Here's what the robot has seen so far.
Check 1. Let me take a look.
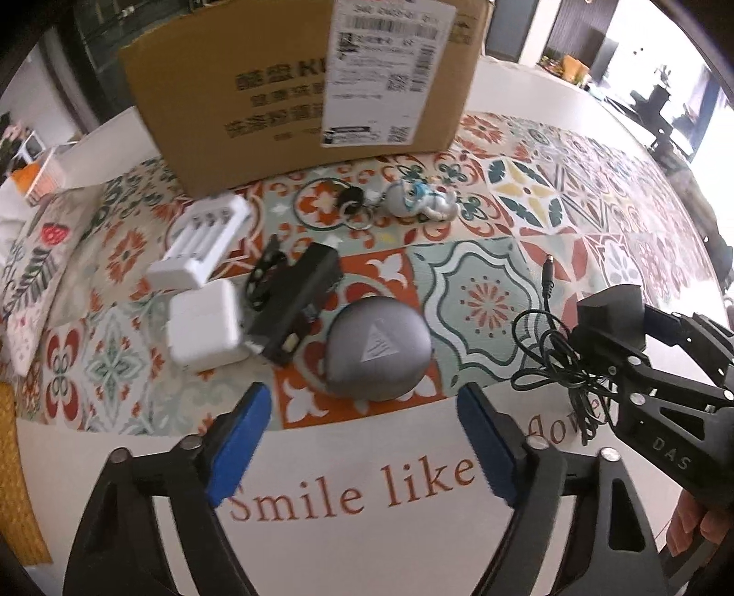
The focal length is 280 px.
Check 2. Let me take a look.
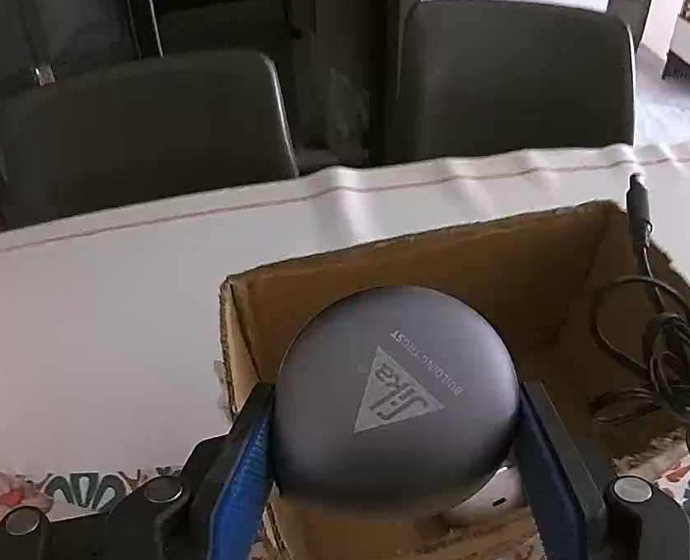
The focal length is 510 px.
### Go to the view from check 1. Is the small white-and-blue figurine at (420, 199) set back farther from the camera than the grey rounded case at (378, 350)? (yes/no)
Yes

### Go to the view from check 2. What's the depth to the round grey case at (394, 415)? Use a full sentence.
The round grey case at (394, 415) appears at a camera distance of 9.9 cm.

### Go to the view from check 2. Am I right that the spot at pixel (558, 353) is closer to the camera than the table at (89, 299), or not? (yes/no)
Yes

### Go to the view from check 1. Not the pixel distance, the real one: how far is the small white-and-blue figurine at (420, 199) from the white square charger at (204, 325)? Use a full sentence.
The vector from the small white-and-blue figurine at (420, 199) to the white square charger at (204, 325) has a length of 15.3 cm.

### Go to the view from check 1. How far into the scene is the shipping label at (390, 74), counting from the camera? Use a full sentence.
The distance from the camera to the shipping label at (390, 74) comes out to 13.7 cm.

